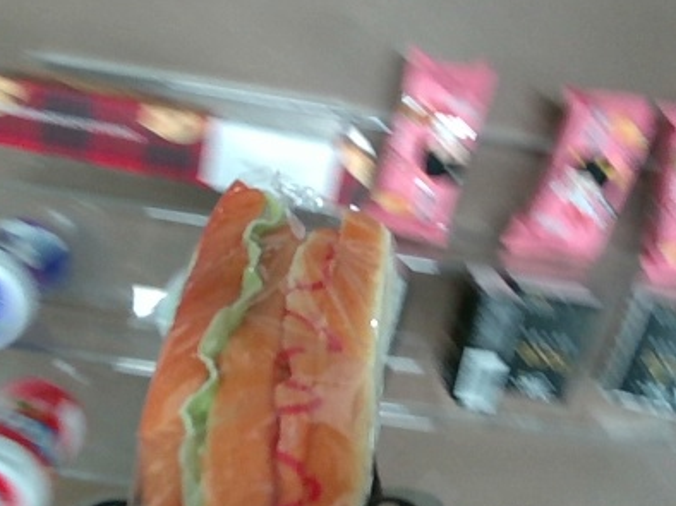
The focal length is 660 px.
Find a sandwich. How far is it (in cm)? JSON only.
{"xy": [263, 400], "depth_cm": 11.9}
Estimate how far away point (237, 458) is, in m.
0.110
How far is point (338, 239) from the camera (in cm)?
15.1
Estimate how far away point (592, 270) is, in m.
0.514
